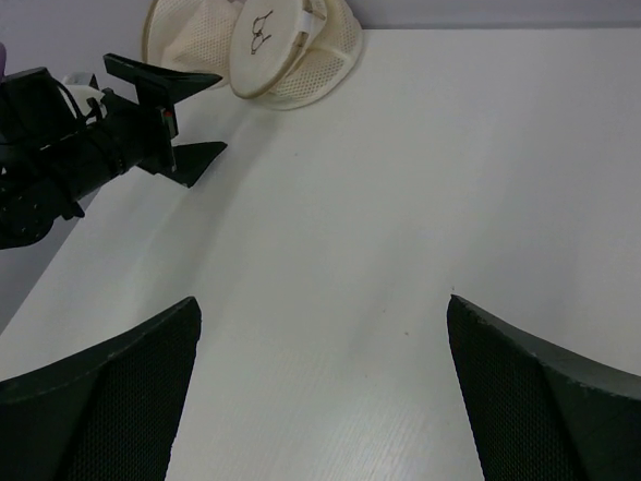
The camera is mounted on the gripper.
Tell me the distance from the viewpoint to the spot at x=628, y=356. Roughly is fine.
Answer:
29 cm.
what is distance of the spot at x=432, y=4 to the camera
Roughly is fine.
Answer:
51 cm.
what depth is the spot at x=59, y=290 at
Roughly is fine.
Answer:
59 cm.
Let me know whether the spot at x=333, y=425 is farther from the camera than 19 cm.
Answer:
Yes.
